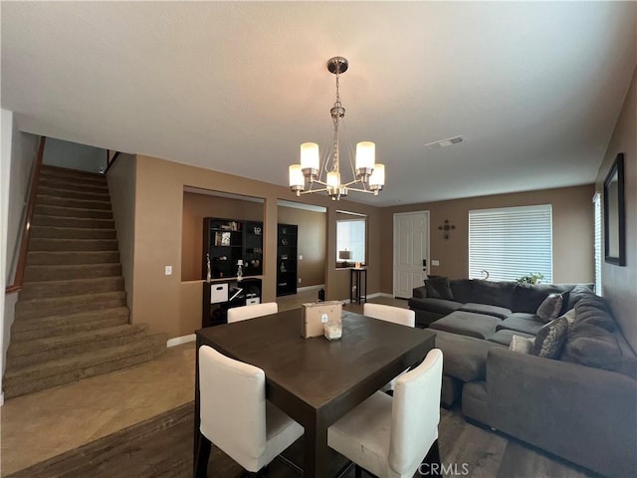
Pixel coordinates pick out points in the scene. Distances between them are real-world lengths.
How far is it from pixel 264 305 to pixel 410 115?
2080 mm

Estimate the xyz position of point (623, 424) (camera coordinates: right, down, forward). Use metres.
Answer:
(1.82, 1.11, 1.60)

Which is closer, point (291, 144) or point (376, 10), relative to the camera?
point (376, 10)

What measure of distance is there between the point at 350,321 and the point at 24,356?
3.24m

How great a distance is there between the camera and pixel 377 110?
2.21 metres

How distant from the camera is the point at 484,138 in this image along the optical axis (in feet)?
9.07

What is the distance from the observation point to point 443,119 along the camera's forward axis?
7.71ft

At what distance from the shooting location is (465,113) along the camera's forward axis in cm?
225

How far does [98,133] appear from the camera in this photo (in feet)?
9.11

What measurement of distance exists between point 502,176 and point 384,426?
4.27 m

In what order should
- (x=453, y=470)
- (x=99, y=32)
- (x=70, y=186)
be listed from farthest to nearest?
1. (x=70, y=186)
2. (x=453, y=470)
3. (x=99, y=32)

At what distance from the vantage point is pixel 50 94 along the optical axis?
2.05 m

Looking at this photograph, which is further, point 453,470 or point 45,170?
point 45,170

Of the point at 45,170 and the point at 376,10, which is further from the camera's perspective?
the point at 45,170

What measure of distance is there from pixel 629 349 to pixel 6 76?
4.58 m

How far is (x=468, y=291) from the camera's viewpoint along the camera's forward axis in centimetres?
471

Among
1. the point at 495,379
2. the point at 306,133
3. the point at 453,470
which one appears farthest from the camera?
the point at 306,133

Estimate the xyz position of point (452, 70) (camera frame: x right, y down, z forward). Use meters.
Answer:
(0.85, -1.07, 1.71)

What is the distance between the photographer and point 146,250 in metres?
3.46

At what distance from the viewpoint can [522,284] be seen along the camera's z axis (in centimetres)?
436

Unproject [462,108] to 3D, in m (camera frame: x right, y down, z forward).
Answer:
(1.16, -1.06, 2.17)

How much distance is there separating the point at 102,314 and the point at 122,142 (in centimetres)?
207

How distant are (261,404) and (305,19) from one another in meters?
1.83
